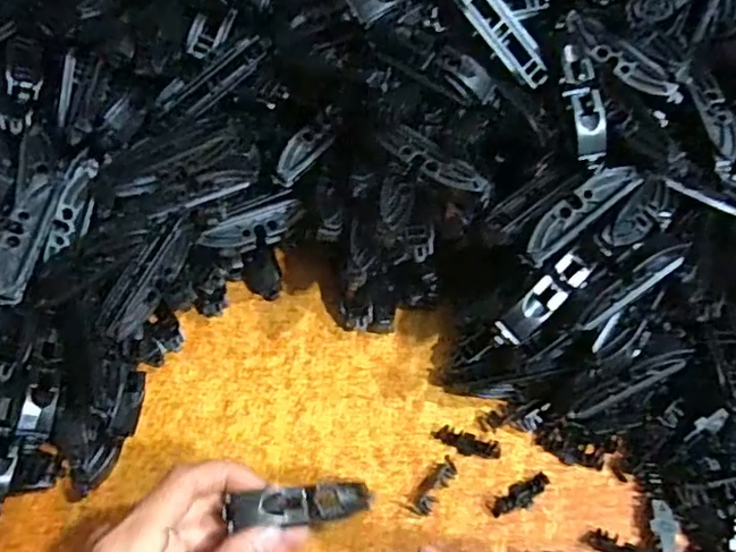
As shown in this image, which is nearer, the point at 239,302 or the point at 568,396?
the point at 568,396

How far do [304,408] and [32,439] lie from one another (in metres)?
0.143

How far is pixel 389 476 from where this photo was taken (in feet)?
1.129

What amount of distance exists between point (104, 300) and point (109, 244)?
0.100 ft

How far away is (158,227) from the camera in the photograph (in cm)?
34.1

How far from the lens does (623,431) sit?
35.1 centimetres

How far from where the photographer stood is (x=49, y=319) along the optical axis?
336 millimetres

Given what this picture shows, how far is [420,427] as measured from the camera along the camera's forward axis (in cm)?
36.2

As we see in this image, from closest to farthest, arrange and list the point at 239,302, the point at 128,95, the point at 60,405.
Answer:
the point at 60,405 → the point at 128,95 → the point at 239,302

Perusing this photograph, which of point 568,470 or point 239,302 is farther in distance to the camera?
point 239,302

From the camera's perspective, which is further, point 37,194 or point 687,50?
point 687,50

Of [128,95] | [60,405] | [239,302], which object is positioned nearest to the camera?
[60,405]

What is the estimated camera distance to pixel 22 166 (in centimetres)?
35.9

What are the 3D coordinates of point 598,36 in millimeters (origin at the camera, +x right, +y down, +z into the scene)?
(133, -139, 376)

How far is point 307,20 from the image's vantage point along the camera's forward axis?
373 mm

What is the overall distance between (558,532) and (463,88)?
0.242 m

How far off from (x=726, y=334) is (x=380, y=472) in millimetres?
201

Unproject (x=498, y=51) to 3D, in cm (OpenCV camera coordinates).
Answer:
(7.3, -12.6, 36.1)

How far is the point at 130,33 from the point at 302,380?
22.4 cm

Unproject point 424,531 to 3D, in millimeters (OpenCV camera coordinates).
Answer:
(30, 134, 329)

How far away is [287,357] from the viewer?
0.386 metres

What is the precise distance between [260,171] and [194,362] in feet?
0.401

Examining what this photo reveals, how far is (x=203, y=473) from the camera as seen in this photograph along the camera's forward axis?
26.9cm
